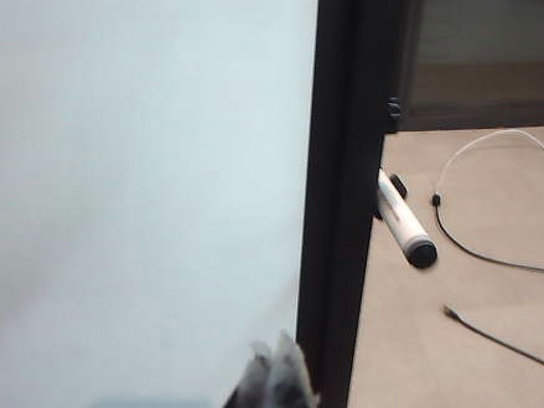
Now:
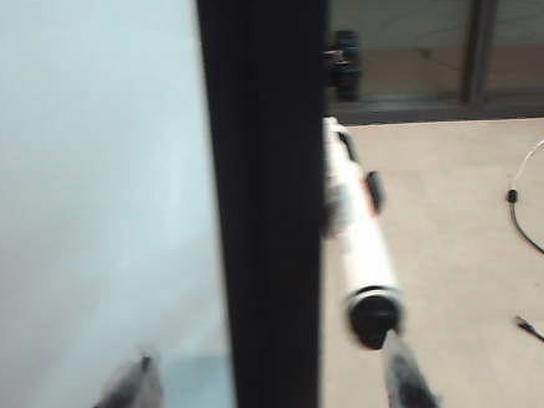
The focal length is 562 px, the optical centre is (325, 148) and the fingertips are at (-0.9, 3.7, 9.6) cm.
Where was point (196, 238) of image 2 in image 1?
[284, 220]
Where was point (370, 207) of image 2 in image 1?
[401, 197]
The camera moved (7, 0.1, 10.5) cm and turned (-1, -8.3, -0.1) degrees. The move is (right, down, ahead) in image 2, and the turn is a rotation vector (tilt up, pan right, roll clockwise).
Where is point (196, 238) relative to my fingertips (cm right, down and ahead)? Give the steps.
In image 1: (284, 220)
Lens distortion: small
Corrected for the turn = (284, 220) rotated by (1, 8.3, 0.1) degrees = (365, 210)
Shift in x = 365 - 196 = 169 px
Pixels from centre = 365 - 325 = 40 px
Depth = (focal length * move right - pixels from centre * move ahead) / shift = (562 * 7 - 40 * 10.5) / 169 = (3934 - 420) / 169 = 3514 / 169 = 20.8 cm
Right of the camera = (x - centre x) * depth / focal length = (196 - 325) * 20.8 / 562 = -4.8 cm
Down from the camera = (y - centre y) * depth / focal length = (238 - 148) * 20.8 / 562 = 3.3 cm
From the fingertips = (right, down, depth) - fingertips = (-4.8, 3.3, 20.8) - (-0.9, 3.7, 9.6) = (-3.9, -0.4, 11.2) cm
Between the fingers? no
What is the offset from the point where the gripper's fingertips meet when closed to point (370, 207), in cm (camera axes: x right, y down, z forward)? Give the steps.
In image 1: (401, 197)
Lens distortion: small
Corrected for the turn = (401, 197) rotated by (1, 8.3, 0.1) degrees = (486, 189)
Shift in x = 486 - 370 = 116 px
Pixels from centre = 486 - 325 = 161 px
Depth = (focal length * move right - pixels from centre * move ahead) / shift = (562 * 7 - 161 * 10.5) / 116 = (3934 - 1690.5) / 116 = 2243.5 / 116 = 19.3 cm
Right of the camera = (x - centre x) * depth / focal length = (370 - 325) * 19.3 / 562 = 1.5 cm
Down from the camera = (y - centre y) * depth / focal length = (207 - 148) * 19.3 / 562 = 2.0 cm
From the fingertips = (right, down, depth) - fingertips = (1.5, 2.0, 19.3) - (-0.9, 3.7, 9.6) = (2.4, -1.7, 9.7) cm
Between the fingers? no
